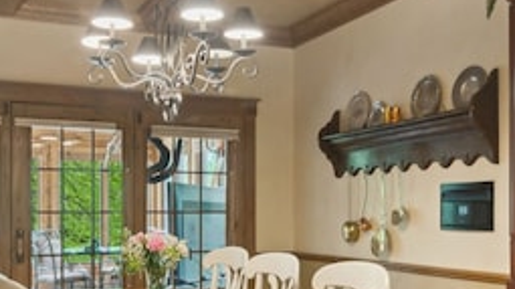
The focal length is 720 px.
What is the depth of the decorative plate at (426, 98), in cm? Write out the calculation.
Opposite edges: (426, 74), (426, 117)
Actual size ≈ 25.5 cm
Apparent size = 117 - 74 = 43 px
Distance = focal length · actual size / apparent size = 720 · 25.5 / 43 = 427.0 cm
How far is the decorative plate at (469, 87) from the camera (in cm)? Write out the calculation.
Opposite edges: (481, 66), (452, 106)
Actual size ≈ 27.6 cm
Apparent size = √((481 - 452)² + (106 - 66)²) = 49 px
Distance = focal length · actual size / apparent size = 720 · 27.6 / 49 = 405.6 cm
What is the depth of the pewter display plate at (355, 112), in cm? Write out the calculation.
Opposite edges: (359, 89), (359, 128)
Actual size ≈ 27.5 cm
Apparent size = 128 - 89 = 39 px
Distance = focal length · actual size / apparent size = 720 · 27.5 / 39 = 507.7 cm
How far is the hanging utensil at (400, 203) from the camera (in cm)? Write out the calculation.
Opposite edges: (400, 170), (400, 229)
Actual size ≈ 38.0 cm
Apparent size = 229 - 170 = 59 px
Distance = focal length · actual size / apparent size = 720 · 38.0 / 59 = 463.7 cm
